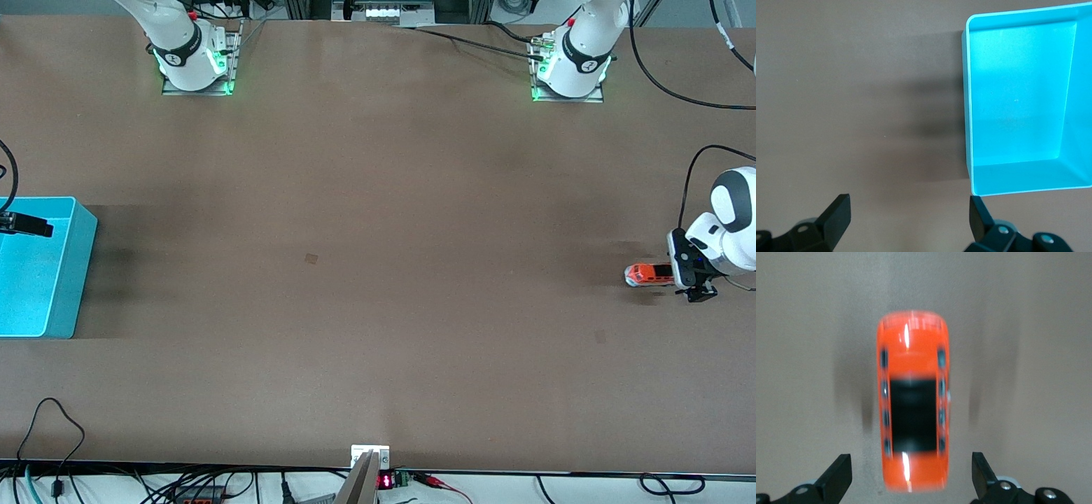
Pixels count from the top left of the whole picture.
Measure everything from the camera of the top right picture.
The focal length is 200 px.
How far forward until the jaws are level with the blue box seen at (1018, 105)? About 285 mm.
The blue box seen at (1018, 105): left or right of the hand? Pretty sure it's right.
